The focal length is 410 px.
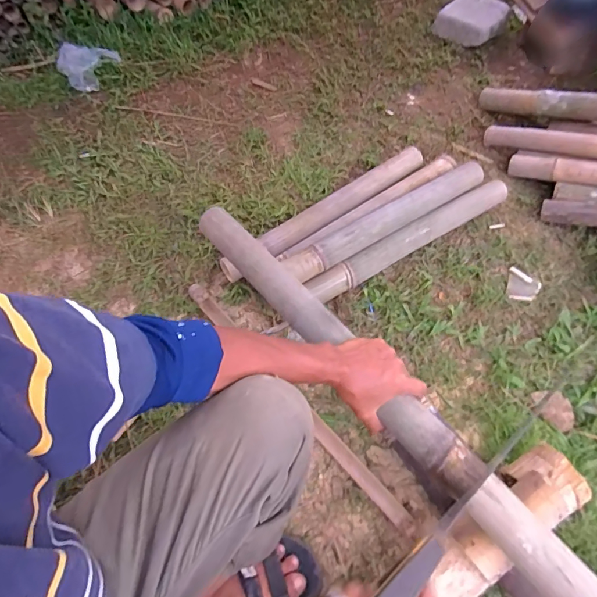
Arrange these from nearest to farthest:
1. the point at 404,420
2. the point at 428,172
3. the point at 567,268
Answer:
the point at 404,420
the point at 567,268
the point at 428,172

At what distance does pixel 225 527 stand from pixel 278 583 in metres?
0.318

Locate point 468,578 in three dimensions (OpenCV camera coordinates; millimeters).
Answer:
(222, 365, 551)

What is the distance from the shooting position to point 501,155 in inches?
46.94

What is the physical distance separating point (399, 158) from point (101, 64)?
1036 mm

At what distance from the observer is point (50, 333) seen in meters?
0.266

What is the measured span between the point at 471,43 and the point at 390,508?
1.569 metres

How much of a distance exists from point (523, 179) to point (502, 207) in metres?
0.120

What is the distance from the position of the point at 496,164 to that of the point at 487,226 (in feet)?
0.834

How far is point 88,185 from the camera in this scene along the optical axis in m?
1.145

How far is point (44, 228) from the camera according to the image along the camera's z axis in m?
1.064

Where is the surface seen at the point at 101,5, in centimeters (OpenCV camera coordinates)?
(-72.7, -108.3, 149.9)

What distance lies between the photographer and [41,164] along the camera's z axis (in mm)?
1195

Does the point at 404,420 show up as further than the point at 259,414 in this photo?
Yes

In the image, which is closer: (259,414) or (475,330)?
(259,414)

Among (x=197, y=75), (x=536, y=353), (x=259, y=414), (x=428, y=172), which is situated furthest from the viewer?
(x=197, y=75)

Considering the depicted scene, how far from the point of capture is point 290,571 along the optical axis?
0.676 meters

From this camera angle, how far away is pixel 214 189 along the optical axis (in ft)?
3.643

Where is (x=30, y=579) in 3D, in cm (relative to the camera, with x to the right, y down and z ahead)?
(-14.1, 14.8, 22.7)

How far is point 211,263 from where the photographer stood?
1012 mm

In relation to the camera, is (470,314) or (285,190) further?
(285,190)

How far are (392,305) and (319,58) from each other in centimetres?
101.5

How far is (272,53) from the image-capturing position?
57.00 inches
